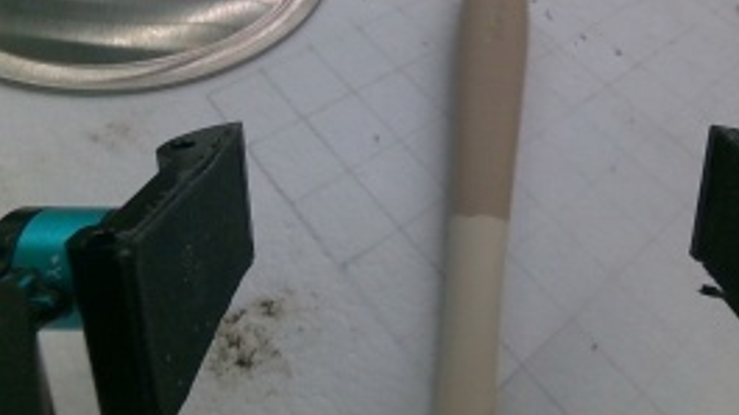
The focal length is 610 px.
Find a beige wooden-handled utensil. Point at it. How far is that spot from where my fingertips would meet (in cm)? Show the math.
Where the fingertips would meet: at (464, 170), depth ~ 11.4 cm
Beige wooden-handled utensil: at (492, 34), depth ~ 20.5 cm
Forward = object depth - fingertip depth = 20.5 - 11.4 = 9.1 cm
Right of the fingertips ~ 1.7 cm
Down from the fingertips ~ -4.0 cm
Distance = sqrt(forward**2 + right**2 + down**2) = sqrt(9.1**2 + 1.7**2 + (-4.0)**2) = 10.1 cm
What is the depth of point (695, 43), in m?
0.242
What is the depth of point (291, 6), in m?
0.216
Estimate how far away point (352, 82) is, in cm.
20.0
